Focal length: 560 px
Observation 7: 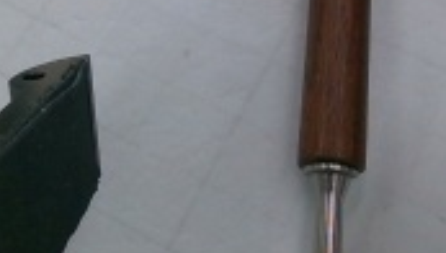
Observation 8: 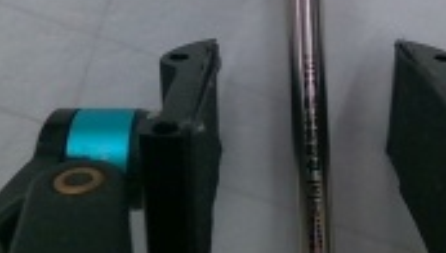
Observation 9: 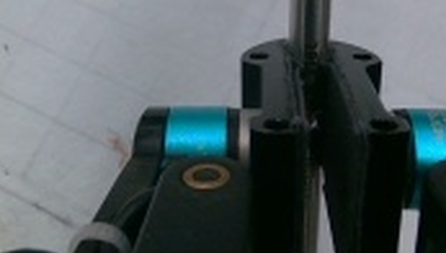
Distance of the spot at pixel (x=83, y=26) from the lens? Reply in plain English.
The camera sees the spot at pixel (x=83, y=26) at a depth of 18.9 centimetres.
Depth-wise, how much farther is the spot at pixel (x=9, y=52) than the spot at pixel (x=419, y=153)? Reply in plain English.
From the camera, the spot at pixel (x=9, y=52) is more distant than the spot at pixel (x=419, y=153) by 11.0 centimetres.
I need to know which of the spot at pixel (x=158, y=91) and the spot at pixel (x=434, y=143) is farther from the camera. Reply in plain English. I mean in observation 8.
Checking the spot at pixel (x=158, y=91) against the spot at pixel (x=434, y=143), the farther from the camera turns out to be the spot at pixel (x=158, y=91).
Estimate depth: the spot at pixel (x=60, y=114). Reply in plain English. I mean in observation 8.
The z-distance from the camera to the spot at pixel (x=60, y=114) is 8.1 centimetres.
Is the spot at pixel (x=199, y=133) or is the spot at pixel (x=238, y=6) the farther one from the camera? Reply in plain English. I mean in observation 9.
Comparing how far the spot at pixel (x=199, y=133) and the spot at pixel (x=238, y=6) are from the camera, the farther is the spot at pixel (x=238, y=6).
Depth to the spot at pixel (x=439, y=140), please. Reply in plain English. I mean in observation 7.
From where the picture was taken, the spot at pixel (x=439, y=140) is about 15.0 centimetres away.
